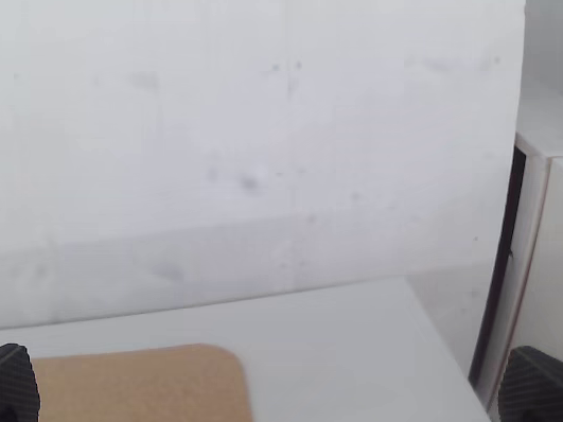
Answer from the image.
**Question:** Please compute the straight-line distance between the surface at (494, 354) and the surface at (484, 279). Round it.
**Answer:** 29 cm

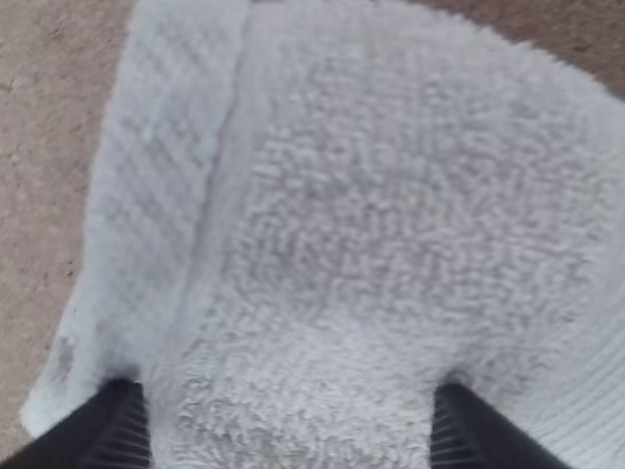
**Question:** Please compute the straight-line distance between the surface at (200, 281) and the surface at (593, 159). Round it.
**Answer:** 8 cm

